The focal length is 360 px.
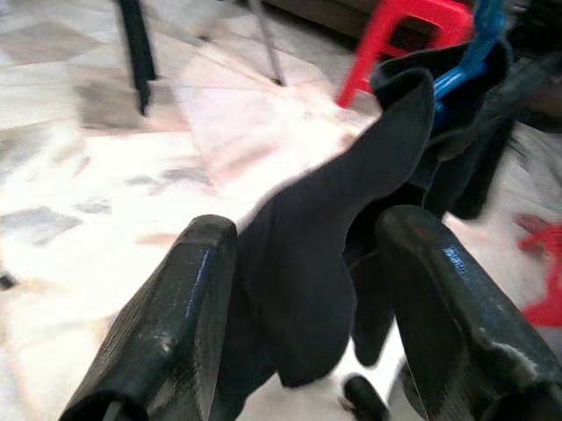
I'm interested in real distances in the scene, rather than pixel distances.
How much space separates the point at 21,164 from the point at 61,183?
0.133 meters

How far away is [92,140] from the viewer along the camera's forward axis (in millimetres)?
1056

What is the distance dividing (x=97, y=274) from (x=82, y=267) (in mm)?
43

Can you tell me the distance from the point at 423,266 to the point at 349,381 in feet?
2.656

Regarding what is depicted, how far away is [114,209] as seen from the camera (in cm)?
94.1

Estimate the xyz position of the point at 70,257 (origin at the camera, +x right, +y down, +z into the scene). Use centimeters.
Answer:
(-52.5, 10.8, 85.0)

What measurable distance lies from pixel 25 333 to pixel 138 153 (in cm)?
54.7

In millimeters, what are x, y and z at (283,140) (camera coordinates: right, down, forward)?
(-13, -244, 1200)

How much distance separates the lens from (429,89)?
0.123 m

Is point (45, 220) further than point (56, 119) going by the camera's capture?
No

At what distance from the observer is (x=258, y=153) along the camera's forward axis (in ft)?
3.765

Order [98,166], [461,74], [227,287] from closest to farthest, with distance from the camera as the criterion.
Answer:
[227,287]
[461,74]
[98,166]

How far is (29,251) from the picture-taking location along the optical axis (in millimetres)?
841

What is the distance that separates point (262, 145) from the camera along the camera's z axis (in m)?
1.171

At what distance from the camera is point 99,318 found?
2.570 ft

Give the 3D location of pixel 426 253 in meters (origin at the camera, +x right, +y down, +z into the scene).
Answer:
(0.029, 0.008, 0.073)

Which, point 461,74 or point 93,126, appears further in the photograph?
point 93,126

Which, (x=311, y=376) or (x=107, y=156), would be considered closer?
(x=311, y=376)

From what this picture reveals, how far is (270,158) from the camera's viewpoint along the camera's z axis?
1.142 m

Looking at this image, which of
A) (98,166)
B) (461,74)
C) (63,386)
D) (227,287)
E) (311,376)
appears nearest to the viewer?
(227,287)

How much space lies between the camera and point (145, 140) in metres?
1.093

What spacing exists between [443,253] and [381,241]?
27 mm

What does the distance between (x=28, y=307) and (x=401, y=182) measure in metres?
0.918
